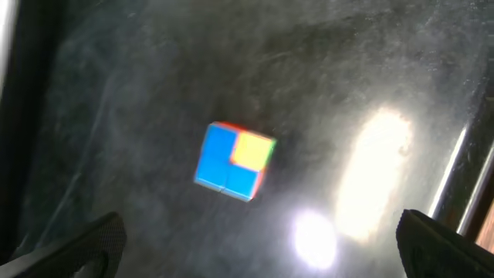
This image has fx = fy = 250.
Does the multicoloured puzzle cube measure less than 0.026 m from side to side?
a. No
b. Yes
a. No
